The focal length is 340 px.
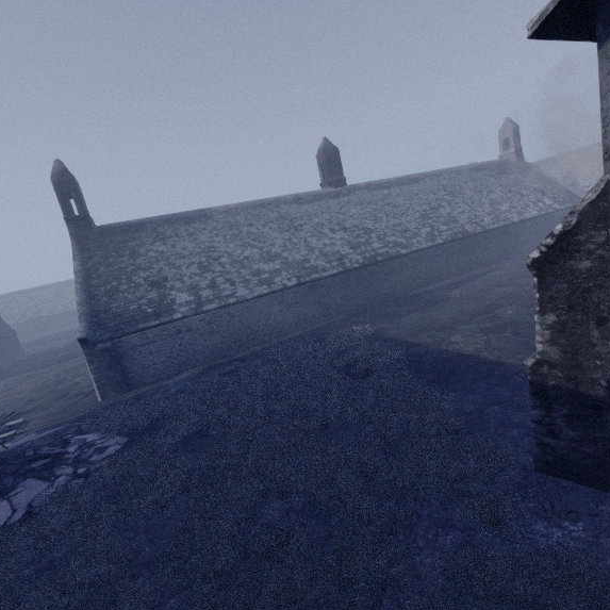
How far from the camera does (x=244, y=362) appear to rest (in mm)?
17469

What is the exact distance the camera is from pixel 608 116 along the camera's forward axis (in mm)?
4499

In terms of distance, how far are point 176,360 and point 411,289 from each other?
54.6ft

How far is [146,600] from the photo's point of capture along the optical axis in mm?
5402

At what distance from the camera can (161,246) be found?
21452 mm

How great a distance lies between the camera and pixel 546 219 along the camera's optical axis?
31078mm

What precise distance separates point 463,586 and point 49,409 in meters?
19.9

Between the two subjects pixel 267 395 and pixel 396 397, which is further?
pixel 267 395

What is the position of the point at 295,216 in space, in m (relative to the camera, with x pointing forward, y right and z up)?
(25.65, -0.69, 6.58)

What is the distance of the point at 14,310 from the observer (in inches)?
2637

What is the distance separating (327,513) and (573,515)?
3992 millimetres

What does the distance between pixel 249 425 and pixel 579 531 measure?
7.69 m

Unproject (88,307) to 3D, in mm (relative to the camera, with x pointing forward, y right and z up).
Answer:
(17695, -11145, -124)

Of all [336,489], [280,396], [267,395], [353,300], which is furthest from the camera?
[353,300]

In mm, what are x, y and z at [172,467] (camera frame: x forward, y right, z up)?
(8615, -3362, -4163)

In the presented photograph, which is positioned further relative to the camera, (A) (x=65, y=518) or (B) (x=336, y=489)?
(A) (x=65, y=518)

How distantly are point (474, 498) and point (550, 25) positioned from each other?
23.8 feet

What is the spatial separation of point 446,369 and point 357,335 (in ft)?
17.9

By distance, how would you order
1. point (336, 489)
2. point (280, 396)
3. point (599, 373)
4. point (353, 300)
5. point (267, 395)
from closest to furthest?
1. point (599, 373)
2. point (336, 489)
3. point (280, 396)
4. point (267, 395)
5. point (353, 300)

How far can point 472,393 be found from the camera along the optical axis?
959 centimetres

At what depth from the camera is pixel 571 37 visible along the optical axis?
5253 mm

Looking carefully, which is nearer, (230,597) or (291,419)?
(230,597)

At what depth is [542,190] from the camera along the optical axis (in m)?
33.7
